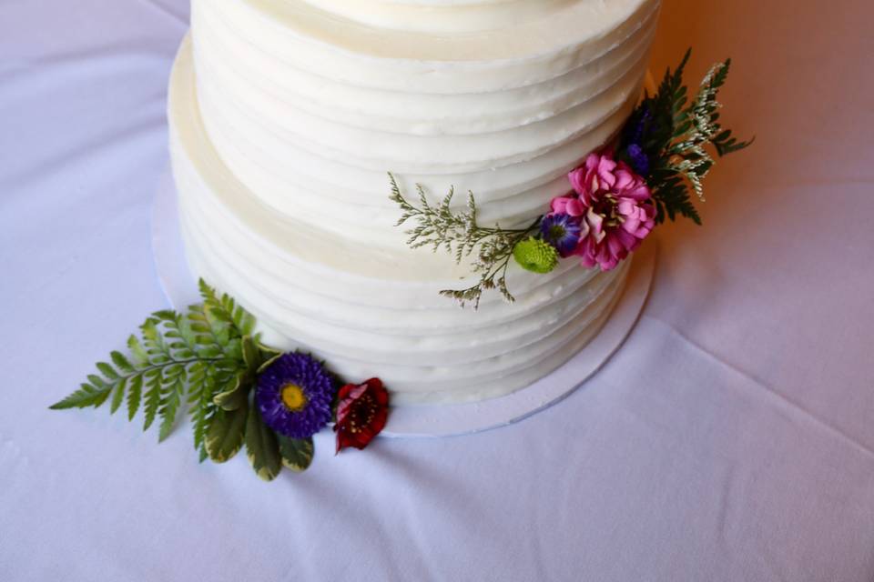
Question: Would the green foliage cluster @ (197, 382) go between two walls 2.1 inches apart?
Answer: no

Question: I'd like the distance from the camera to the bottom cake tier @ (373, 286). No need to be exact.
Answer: It's roughly 25 inches from the lens.

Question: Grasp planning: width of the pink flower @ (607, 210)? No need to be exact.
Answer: 2 inches, roughly.

